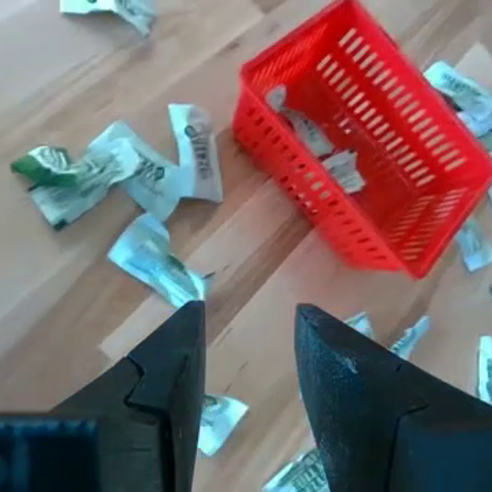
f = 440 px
Distance the end effector must still advance to draw even with the red basket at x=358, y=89?
Answer: 234 millimeters.
The red basket is the target. How far do I shift sideways and vertically to align?
Answer: 90 millimeters to the right, 56 millimeters up.
